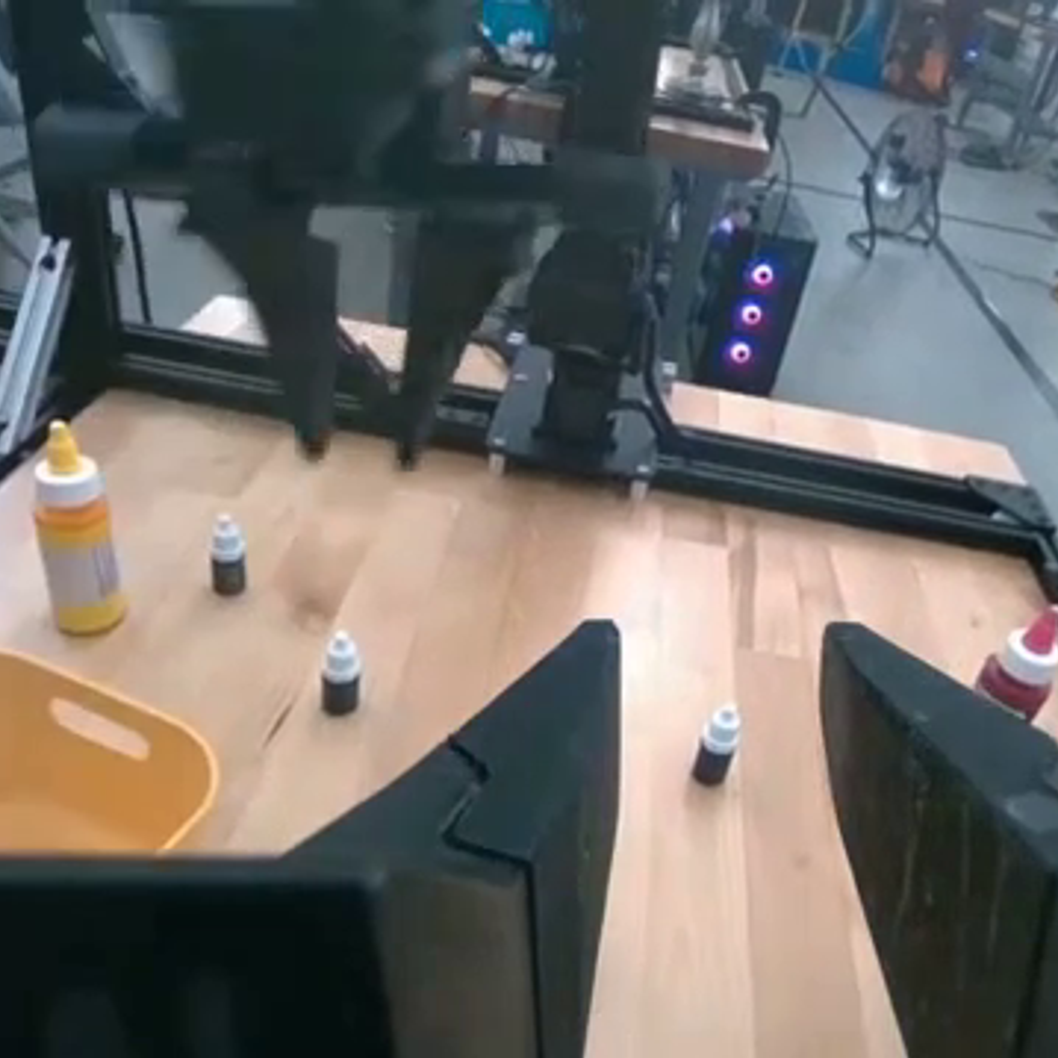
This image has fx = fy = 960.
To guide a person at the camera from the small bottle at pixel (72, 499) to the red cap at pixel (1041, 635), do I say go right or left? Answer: right
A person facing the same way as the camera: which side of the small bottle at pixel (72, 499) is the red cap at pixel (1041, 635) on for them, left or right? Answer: right
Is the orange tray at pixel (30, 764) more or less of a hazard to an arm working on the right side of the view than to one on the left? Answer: less
